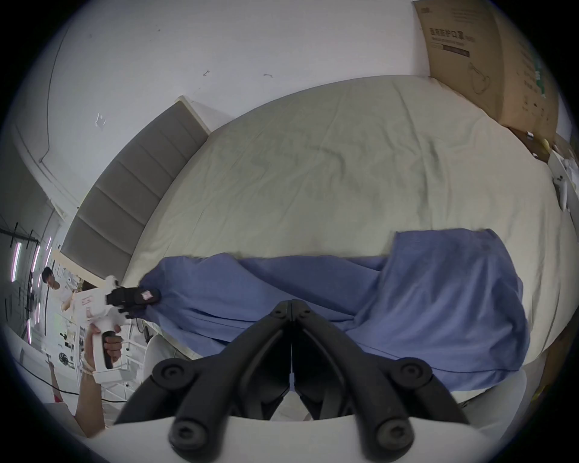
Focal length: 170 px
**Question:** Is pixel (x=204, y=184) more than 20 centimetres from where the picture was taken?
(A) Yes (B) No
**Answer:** (A) Yes

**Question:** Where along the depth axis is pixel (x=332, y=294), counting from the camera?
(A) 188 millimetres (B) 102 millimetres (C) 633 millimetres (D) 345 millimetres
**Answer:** (A) 188 millimetres

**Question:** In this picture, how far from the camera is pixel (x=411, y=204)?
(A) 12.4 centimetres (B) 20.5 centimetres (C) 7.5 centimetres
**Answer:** (B) 20.5 centimetres

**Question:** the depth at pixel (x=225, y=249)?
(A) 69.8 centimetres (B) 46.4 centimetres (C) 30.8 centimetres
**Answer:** (C) 30.8 centimetres

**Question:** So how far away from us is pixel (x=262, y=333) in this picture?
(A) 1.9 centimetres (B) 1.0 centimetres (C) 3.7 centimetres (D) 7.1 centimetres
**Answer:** (D) 7.1 centimetres

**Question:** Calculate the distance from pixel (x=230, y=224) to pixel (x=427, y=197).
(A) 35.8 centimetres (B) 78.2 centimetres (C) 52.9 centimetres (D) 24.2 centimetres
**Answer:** (A) 35.8 centimetres

